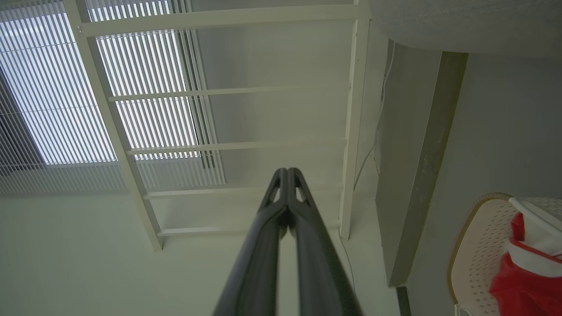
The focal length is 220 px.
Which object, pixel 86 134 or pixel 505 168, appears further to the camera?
pixel 86 134

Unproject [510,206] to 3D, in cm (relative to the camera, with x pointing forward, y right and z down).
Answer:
(35.4, 40.5, 8.8)

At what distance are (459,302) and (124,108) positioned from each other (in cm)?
120.1

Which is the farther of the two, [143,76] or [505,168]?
[143,76]

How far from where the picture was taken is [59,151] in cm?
105.0

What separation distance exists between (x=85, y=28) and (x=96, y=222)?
899mm

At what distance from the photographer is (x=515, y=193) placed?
16.32 inches

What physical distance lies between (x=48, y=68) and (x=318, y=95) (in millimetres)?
1205

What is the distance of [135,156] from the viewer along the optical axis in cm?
83.3

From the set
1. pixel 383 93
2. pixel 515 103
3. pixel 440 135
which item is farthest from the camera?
pixel 383 93

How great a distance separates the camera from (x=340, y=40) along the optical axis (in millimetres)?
859

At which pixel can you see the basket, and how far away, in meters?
(479,254), 0.410 meters

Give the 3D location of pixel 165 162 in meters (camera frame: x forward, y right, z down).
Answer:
(0.992, -0.542, 0.028)

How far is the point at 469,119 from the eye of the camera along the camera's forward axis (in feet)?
1.723

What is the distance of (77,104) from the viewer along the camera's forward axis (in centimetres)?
94.6

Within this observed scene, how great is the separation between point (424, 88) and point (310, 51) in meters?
0.470

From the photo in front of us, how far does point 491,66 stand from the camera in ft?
1.479

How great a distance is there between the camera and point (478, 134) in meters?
0.501
